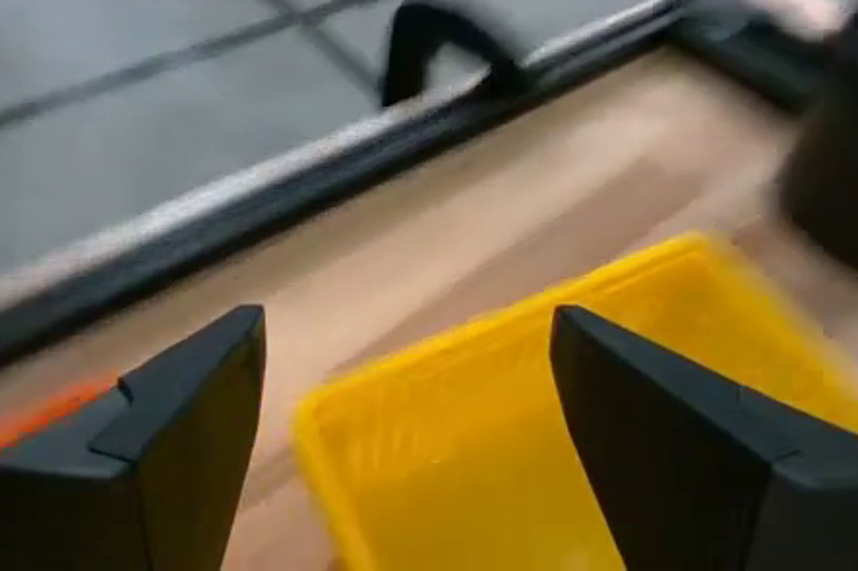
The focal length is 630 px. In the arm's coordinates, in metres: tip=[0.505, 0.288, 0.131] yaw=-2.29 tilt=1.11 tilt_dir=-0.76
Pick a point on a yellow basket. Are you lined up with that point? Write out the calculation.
Yellow basket: at (442, 467)
Going straight down, the gripper lands at: (371, 553)
Gap right in the picture ≈ 0.024 m
Gap up in the picture ≈ 0.027 m
Picture right, in the arm's axes = (cos(yaw), sin(yaw)) = (cos(-2.29), sin(-2.29)) = (-0.659, -0.752)
Picture up, in the arm's axes = (-sin(yaw), cos(yaw)) = (0.752, -0.659)
Move = gap right × picture right + gap up × picture up = 0.024 × (-0.659, -0.752) + 0.027 × (0.752, -0.659) = (0.004, -0.036) m
Target = tip + move = (0.505, 0.288) + (0.004, -0.036) = (0.509, 0.252) m
Length of the move = √(0.004² + (-0.036)²) = 0.036 m
Lined up (within 0.02 m)? 0.036 ≥ 0.02, so no
